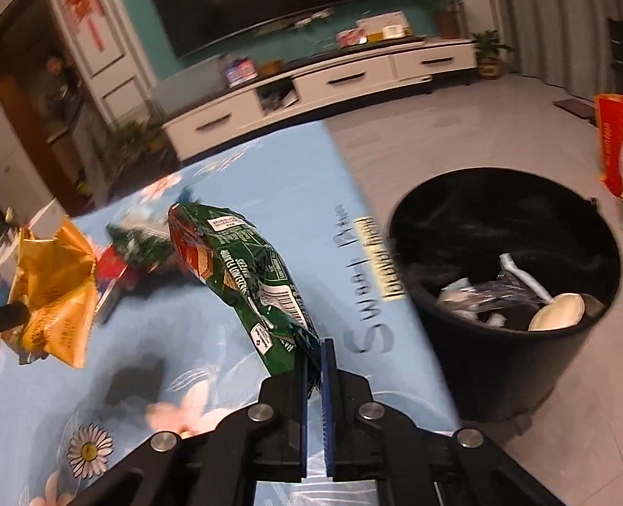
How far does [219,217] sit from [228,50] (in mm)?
2096

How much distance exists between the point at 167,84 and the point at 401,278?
6.598ft

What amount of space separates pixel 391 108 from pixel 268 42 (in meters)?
0.905

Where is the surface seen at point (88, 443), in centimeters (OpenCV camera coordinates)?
(-21.3, 17.6, 20.4)

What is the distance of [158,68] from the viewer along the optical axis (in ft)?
5.617

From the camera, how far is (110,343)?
297 mm

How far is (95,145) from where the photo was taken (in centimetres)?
200.4

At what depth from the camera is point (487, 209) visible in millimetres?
326

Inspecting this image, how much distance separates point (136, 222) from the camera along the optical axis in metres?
0.336

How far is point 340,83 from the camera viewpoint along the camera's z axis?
5.604 ft

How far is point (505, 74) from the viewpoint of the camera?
185.5cm

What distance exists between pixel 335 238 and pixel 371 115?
5.419 ft

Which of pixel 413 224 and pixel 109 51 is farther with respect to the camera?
pixel 109 51

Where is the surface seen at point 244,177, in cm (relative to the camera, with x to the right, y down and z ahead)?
(-10.5, -12.0, 48.5)

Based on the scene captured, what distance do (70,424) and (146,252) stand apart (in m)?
0.209

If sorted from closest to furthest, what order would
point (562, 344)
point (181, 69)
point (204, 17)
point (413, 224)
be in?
point (562, 344) < point (413, 224) < point (204, 17) < point (181, 69)

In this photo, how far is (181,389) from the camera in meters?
0.229

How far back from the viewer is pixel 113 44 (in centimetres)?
151.0

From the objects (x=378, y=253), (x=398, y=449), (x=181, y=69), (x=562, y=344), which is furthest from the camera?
(x=181, y=69)

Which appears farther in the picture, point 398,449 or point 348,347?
point 348,347

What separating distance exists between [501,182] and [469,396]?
23.0cm

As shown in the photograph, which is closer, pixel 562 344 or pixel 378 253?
pixel 562 344

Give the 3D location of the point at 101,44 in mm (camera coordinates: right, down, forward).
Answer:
(-1455, -1473, 1480)
